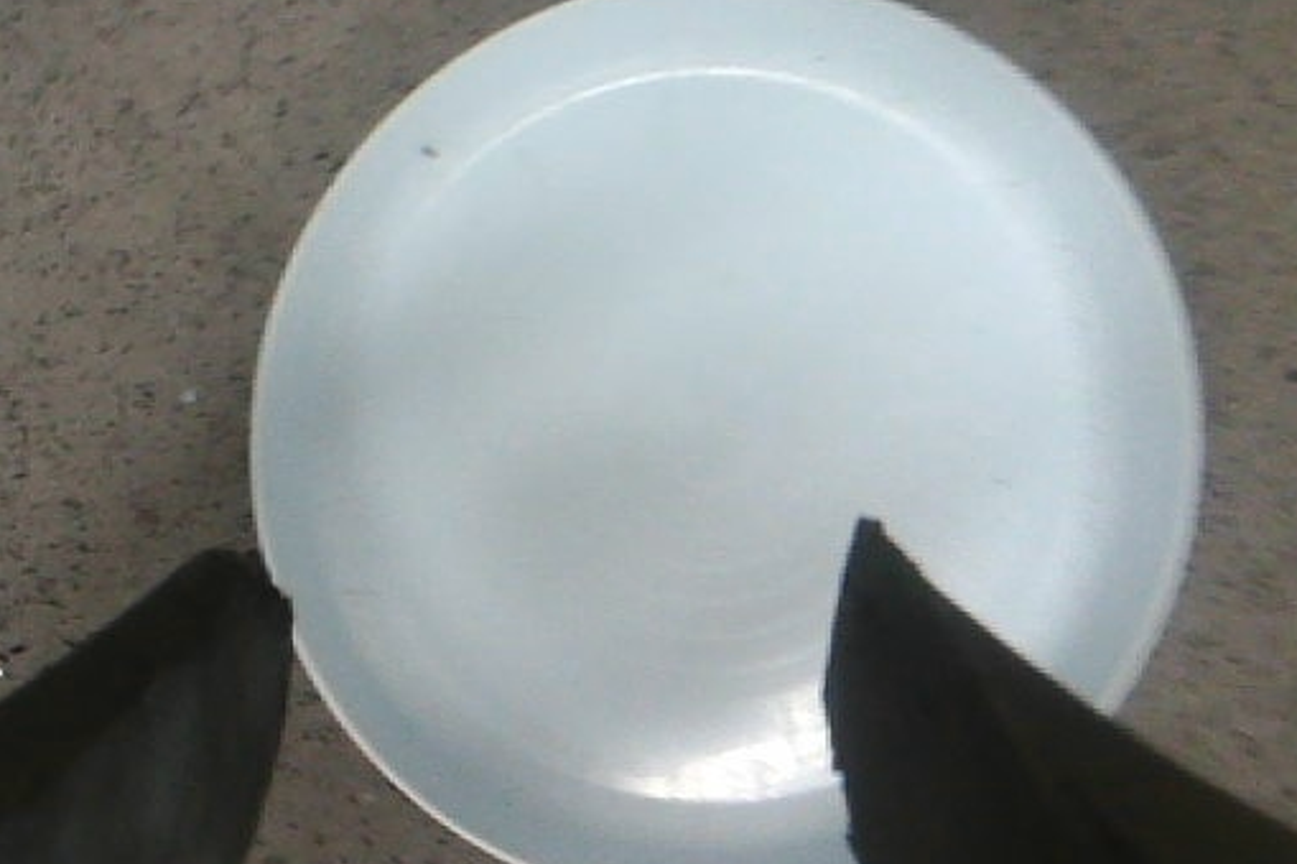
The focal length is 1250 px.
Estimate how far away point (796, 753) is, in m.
0.250
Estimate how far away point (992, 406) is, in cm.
26.2
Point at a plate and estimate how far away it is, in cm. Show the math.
Location: (730, 263)
Opposite edges: (331, 704), (1104, 155)
Span in pixels = √((1104 − 331)² + (704 − 155)²) = 948 px
True span ≈ 18.8 cm
Distance = focal length × true span / span in pixels = 1250 × 18.8 / 948 = 24.8 cm
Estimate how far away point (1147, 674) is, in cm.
25.8
